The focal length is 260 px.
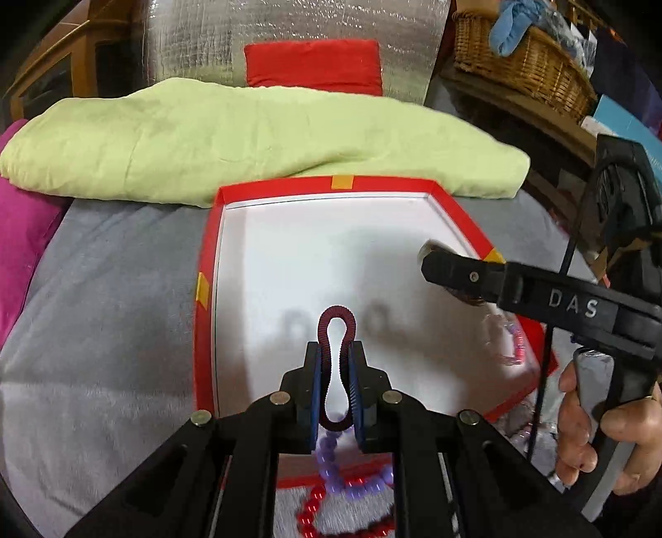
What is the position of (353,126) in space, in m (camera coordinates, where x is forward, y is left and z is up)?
(0.285, -0.029, 0.207)

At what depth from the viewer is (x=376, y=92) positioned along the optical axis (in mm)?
599

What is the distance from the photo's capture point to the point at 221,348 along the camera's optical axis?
0.159 meters

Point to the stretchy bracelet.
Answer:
(337, 326)

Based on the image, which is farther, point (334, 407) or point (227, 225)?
point (227, 225)

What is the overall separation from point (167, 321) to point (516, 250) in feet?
1.365

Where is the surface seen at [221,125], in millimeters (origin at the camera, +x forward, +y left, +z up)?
(231, 126, 183)

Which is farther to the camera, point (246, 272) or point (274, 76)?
point (274, 76)

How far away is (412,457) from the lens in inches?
1.92

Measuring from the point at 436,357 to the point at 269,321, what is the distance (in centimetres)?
12.5

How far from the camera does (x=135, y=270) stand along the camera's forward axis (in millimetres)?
194

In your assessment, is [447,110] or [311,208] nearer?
[311,208]

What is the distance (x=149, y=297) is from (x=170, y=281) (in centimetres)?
2.5

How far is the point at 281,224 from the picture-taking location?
0.246 meters

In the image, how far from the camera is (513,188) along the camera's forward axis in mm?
364

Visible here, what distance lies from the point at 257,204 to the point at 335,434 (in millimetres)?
236

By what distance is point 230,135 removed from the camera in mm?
233

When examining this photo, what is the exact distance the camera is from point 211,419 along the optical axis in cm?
6.3
